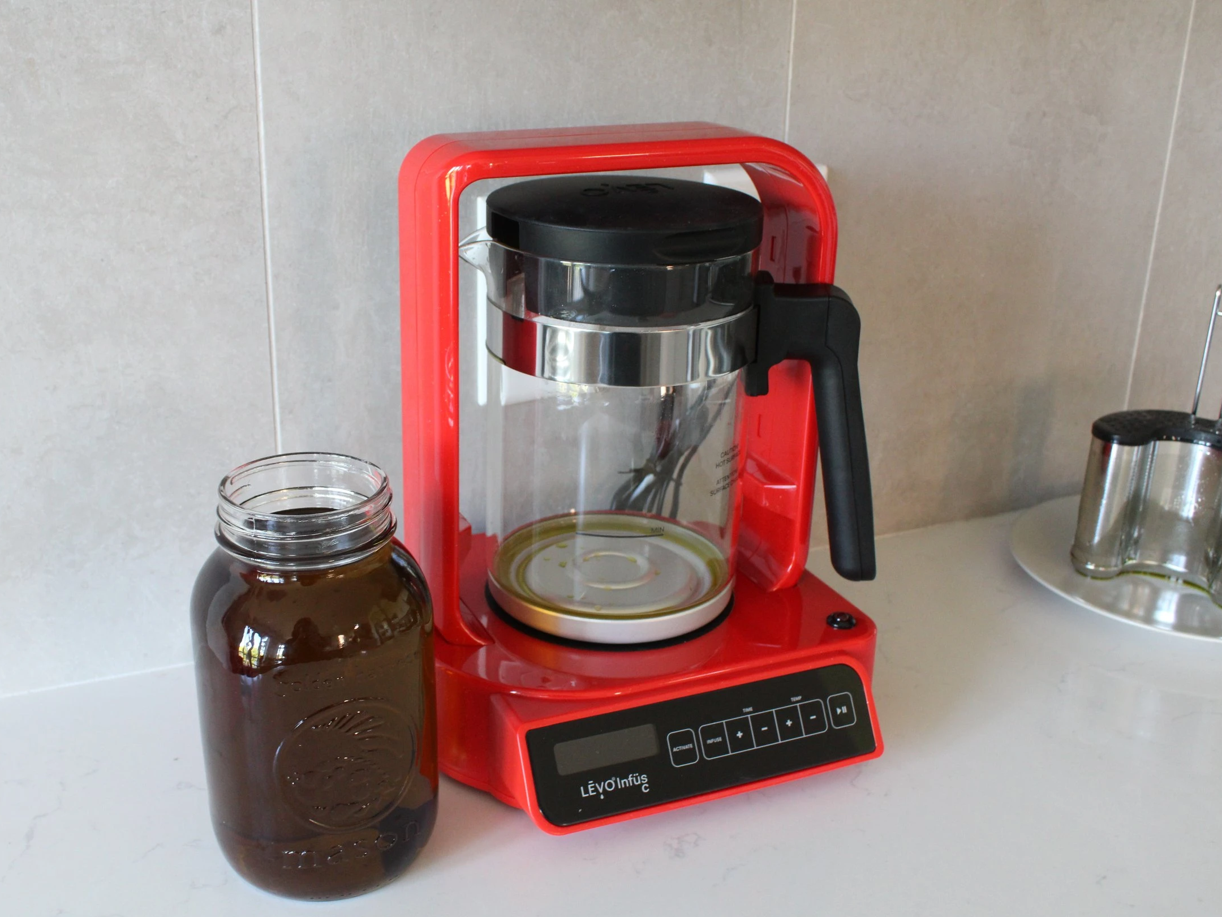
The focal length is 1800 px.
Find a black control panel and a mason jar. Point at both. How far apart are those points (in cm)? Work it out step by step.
Black control panel: pixel (697, 744), depth ≈ 76.1 cm
Mason jar: pixel (314, 678), depth ≈ 69.2 cm
Difference in the image plane ≈ 15.8 cm
Depth difference = 76.1 - 69.2 = 6.9 cm
Total distance = sqrt(difference in the image plane^2 + depth difference^2) = sqrt(15.8^2 + 6.9^2) = 17.2 cm
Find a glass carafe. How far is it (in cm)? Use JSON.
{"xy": [614, 425], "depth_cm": 81.4}
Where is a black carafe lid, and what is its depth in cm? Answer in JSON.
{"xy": [624, 219], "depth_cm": 71.4}
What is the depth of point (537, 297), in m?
0.73
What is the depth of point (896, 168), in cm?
92.9
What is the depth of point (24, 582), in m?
0.82
